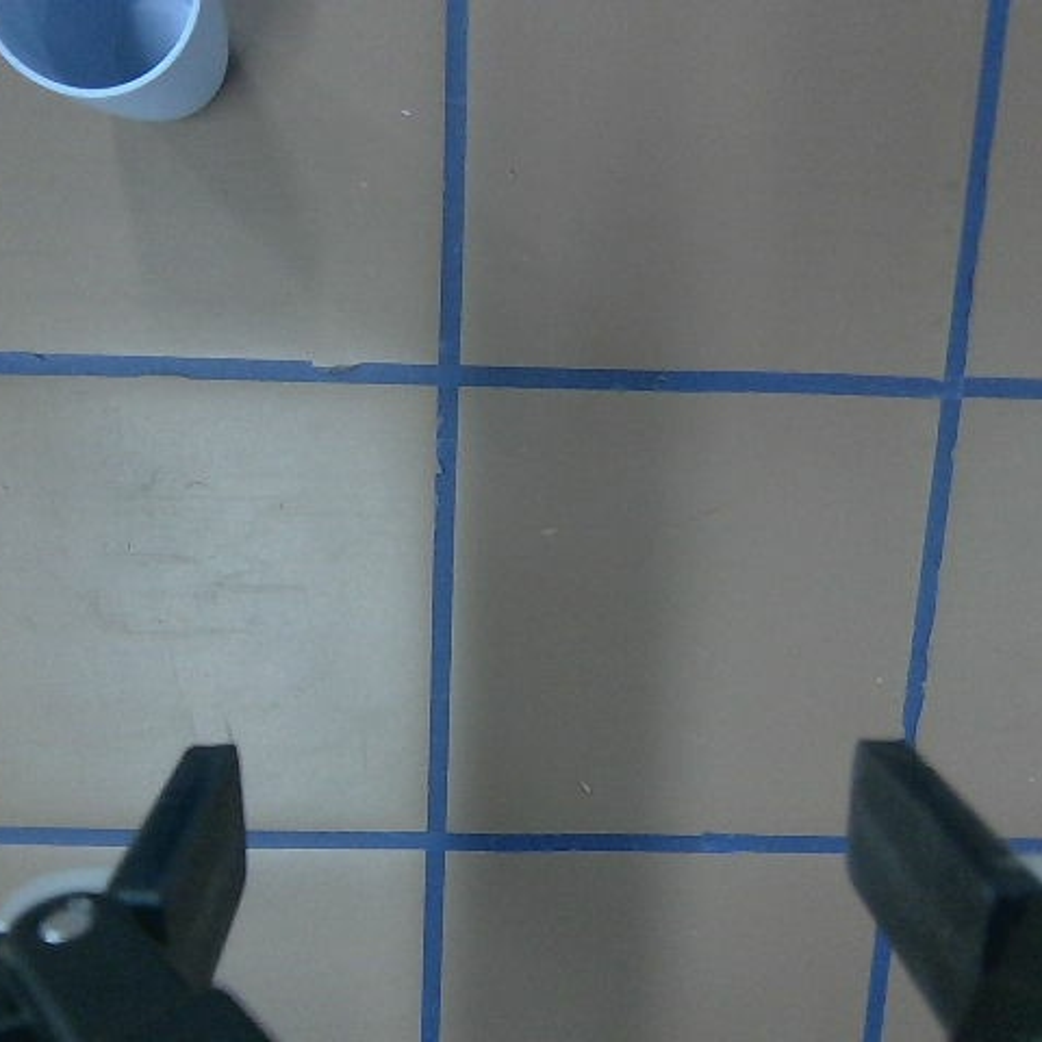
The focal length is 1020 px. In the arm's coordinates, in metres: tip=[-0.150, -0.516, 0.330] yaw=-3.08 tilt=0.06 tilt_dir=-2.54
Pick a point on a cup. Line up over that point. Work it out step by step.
Cup: at (85, 48)
Going straight down, the gripper lands at: (473, 481)
Gap right in the picture ≈ -0.158 m
Gap up in the picture ≈ 0.188 m
Picture right, in the arm's axes = (cos(yaw), sin(yaw)) = (cos(-3.08), sin(-3.08)) = (-0.998, -0.062)
Picture up, in the arm's axes = (-sin(yaw), cos(yaw)) = (0.062, -0.998)
Move = gap right * picture right + gap up * picture up = -0.158 * (-0.998, -0.062) + 0.188 * (0.062, -0.998) = (0.169, -0.178) m
Goal = tip + move = (-0.150, -0.516) + (0.169, -0.178) = (0.019, -0.694) m
Distance to move = sqrt(0.169^2 + (-0.178)^2) = 0.245 m
Lined up before moving (within 0.02 m)? 0.245 >= 0.02, so no
